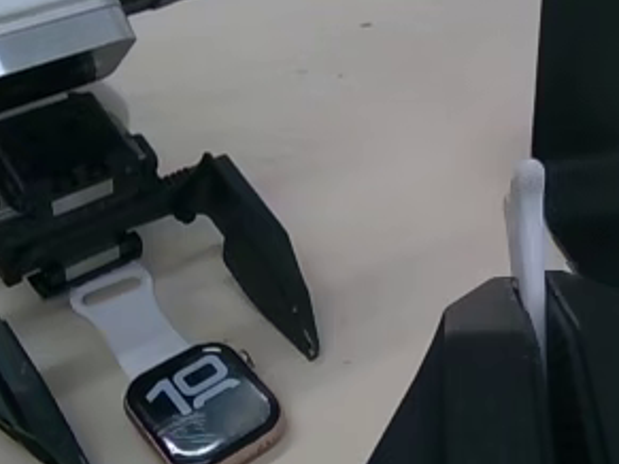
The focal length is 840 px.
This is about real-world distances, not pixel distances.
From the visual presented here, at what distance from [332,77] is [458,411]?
0.371 m

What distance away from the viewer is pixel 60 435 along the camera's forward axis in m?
0.237

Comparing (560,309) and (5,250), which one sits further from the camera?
(5,250)

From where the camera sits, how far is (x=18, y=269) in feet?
0.882

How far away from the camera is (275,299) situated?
10.65 inches

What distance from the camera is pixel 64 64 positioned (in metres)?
0.232

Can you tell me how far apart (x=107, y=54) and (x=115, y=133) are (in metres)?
0.041

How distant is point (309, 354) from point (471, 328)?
186 millimetres

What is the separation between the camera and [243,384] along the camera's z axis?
0.243 m

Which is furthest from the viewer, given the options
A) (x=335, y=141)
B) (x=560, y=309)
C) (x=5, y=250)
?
(x=335, y=141)

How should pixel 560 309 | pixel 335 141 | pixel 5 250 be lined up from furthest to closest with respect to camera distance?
pixel 335 141 > pixel 5 250 > pixel 560 309

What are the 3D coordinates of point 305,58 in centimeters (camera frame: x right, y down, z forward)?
(-0.2, -9.2, 44.9)

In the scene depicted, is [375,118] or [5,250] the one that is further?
[375,118]

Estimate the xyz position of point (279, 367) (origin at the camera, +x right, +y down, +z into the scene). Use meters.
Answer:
(-0.009, 0.041, 0.260)

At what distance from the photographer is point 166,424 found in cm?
23.6

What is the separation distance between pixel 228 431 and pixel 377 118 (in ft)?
0.639

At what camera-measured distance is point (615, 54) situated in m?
0.285

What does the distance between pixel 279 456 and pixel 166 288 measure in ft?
0.285

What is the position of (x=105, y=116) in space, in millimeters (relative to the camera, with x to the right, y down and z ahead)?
(-63, -37, 275)

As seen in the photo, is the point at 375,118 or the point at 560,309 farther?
the point at 375,118

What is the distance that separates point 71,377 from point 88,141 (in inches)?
2.84

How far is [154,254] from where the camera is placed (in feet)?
1.034

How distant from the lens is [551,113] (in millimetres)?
298
